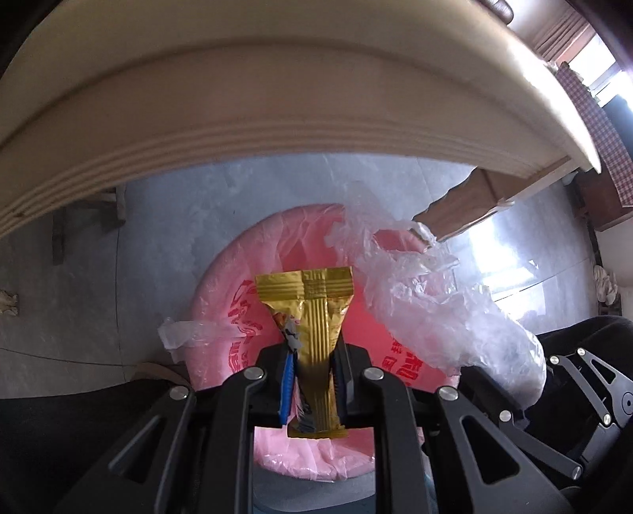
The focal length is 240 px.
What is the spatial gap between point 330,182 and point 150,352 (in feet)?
1.757

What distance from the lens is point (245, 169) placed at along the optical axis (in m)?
0.503

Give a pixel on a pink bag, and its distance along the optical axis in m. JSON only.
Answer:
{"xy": [233, 276], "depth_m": 0.203}

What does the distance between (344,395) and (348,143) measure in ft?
0.423

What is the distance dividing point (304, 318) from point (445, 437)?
69 millimetres

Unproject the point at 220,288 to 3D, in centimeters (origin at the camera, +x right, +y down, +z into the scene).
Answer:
(-7.7, 1.8, 18.8)

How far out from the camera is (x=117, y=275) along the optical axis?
0.390 meters

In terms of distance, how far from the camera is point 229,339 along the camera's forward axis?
210mm

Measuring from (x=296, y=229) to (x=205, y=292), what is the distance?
96mm

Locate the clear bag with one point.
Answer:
(435, 308)

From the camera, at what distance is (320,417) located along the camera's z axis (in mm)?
96

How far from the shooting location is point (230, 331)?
204 mm

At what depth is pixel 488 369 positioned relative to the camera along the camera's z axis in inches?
4.17

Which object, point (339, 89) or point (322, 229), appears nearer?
point (339, 89)

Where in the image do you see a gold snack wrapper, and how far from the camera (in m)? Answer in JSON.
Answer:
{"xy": [312, 312], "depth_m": 0.098}

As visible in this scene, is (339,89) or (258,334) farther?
(258,334)

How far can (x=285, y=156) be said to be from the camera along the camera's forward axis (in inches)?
20.89

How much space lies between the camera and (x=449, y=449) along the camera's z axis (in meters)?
0.044

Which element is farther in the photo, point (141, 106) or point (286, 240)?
point (286, 240)

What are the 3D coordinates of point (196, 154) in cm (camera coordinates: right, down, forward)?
(-6.2, -5.9, 10.7)
